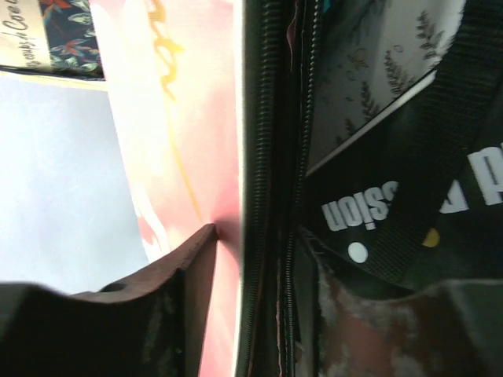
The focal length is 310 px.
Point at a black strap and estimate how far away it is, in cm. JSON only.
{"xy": [454, 106], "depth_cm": 10.8}
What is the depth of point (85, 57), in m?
0.462
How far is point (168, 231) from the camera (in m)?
0.197
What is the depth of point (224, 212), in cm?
13.1
